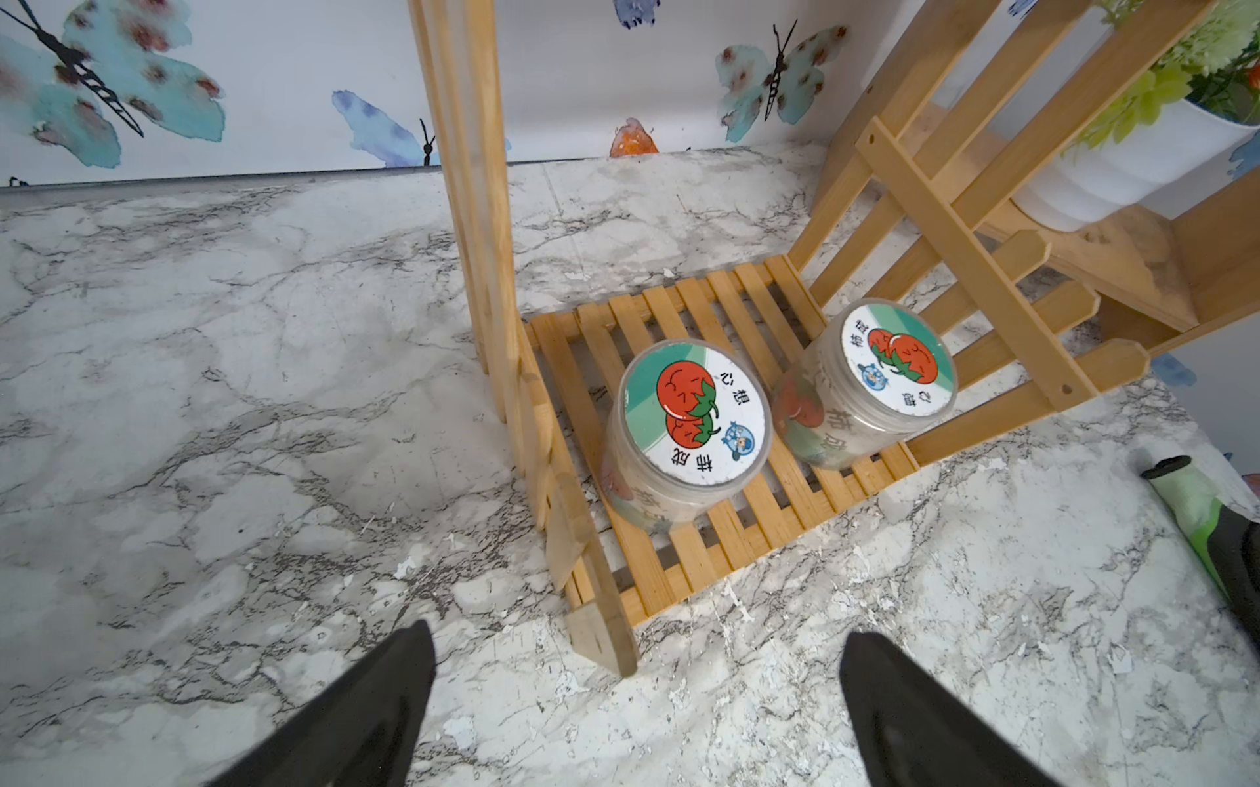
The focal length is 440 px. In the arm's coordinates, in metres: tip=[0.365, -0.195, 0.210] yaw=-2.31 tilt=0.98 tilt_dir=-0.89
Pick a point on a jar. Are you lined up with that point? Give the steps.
Jar: pixel (868, 386)
Spot straight below the gripper: (614, 652)
Gap right in the image ≈ 0.154 m
Gap up in the image ≈ 0.127 m
Image right, in the arm's axes = (cos(yaw), sin(yaw)) = (cos(-2.31), sin(-2.31)) = (-0.674, -0.739)
Image up, in the arm's axes = (-sin(yaw), cos(yaw)) = (0.739, -0.674)
Move = gap right × image right + gap up × image up = 0.154 × (-0.674, -0.739) + 0.127 × (0.739, -0.674) = (-0.010, -0.199) m
Goal = tip + move = (0.365, -0.195) + (-0.010, -0.199) = (0.355, -0.394) m
Distance to move = √((-0.010)² + (-0.199)²) = 0.199 m
Lined up (within 0.02 m)? 0.199 ≥ 0.02, so no
